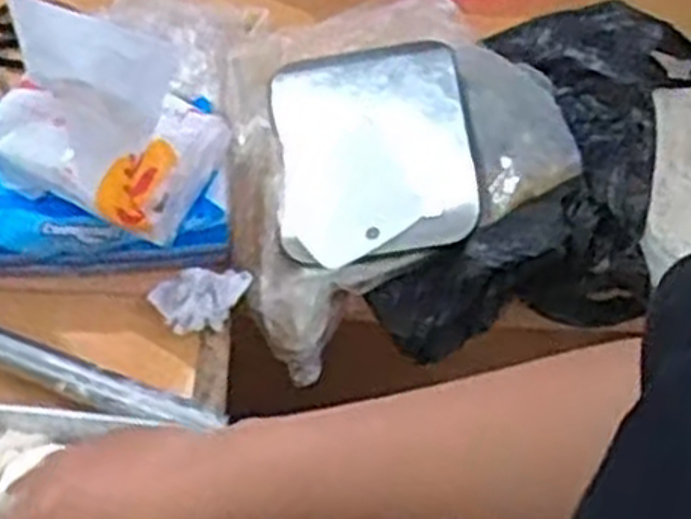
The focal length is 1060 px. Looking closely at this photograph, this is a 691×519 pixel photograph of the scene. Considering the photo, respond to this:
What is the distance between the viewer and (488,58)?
31.31 inches

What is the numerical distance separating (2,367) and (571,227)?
0.366 metres

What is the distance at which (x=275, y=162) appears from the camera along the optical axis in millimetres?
727

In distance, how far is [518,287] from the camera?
70.2 centimetres

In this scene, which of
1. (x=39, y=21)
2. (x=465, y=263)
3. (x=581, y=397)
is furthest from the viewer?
(x=465, y=263)

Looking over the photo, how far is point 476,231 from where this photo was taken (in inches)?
27.19

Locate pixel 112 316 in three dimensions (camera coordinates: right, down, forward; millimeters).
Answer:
(-153, 36, 709)

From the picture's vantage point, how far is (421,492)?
1.559 feet

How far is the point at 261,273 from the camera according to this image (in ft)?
2.311

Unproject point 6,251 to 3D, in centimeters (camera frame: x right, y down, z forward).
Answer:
(-21.3, -0.6, 67.9)

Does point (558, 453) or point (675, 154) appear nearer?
point (558, 453)

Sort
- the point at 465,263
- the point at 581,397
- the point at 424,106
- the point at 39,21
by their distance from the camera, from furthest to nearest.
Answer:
the point at 424,106
the point at 465,263
the point at 39,21
the point at 581,397

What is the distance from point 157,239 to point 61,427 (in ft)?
0.407

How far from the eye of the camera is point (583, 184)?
2.364ft

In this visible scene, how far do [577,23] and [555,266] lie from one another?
0.219 m

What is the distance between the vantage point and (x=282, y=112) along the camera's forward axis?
0.775 m

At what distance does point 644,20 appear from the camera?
30.93 inches

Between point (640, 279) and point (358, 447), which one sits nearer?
point (358, 447)

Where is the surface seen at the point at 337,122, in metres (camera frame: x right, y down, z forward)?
(-0.006, -0.100, 0.773)

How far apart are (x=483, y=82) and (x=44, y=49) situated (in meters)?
0.323

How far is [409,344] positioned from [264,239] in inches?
4.68

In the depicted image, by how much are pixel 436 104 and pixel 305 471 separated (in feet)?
1.134

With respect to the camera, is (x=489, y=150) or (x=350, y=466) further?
(x=489, y=150)
